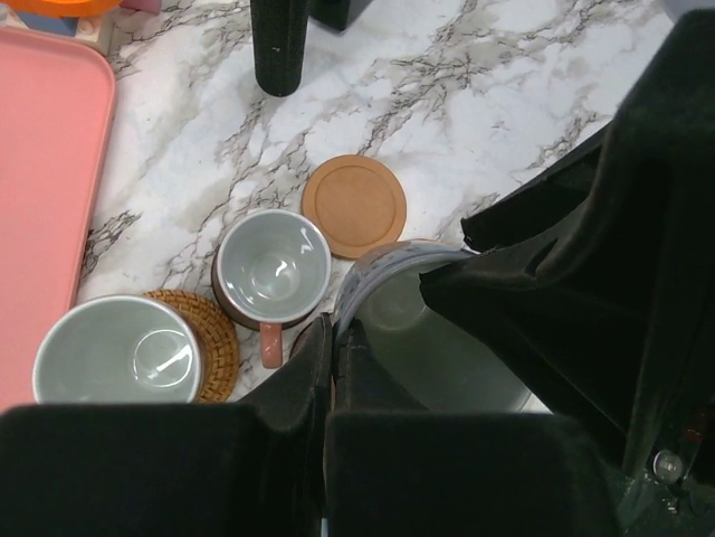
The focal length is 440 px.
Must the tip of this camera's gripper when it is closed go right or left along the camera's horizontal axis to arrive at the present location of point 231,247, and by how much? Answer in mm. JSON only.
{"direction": "left", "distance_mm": 74}

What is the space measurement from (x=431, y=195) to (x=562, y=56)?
0.208m

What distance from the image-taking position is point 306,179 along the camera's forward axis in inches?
14.60

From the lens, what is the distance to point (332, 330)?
132mm

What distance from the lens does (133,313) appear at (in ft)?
0.855

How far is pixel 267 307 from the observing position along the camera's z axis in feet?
1.044

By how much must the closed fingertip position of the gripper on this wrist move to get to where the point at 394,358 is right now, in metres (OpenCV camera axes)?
(0.020, 0.015, 0.028)

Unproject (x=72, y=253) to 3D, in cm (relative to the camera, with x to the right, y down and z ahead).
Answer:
(-21.7, -1.5, 32.6)

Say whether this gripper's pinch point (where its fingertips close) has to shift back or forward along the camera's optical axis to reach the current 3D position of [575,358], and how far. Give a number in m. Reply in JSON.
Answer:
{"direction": "back", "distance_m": 0.043}

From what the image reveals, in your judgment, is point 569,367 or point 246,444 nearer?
point 246,444

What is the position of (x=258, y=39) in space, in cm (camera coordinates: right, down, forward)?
(-7.2, -16.5, 30.6)

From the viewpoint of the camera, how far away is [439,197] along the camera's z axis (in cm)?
39.3

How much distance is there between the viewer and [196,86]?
36.2cm

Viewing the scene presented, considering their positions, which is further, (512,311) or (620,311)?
(512,311)

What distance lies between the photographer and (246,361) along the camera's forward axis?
13.58 inches

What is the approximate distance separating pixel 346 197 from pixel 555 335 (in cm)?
27.8

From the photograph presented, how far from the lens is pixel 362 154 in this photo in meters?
0.383

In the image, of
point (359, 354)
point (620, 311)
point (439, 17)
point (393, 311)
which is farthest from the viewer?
point (439, 17)

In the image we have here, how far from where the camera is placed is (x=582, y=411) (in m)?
0.116

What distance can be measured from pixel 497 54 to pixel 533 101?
5.7cm

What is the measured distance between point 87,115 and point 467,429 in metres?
0.402

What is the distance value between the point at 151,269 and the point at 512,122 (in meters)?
0.347

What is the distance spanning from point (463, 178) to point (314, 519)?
36.5 centimetres

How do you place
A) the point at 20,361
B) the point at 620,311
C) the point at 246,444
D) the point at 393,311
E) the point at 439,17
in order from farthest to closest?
the point at 439,17 → the point at 20,361 → the point at 393,311 → the point at 620,311 → the point at 246,444

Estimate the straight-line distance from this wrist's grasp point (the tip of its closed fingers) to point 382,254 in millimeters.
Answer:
31

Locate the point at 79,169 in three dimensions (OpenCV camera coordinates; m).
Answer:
(-0.217, -0.080, 0.334)

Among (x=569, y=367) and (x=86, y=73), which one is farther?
(x=86, y=73)
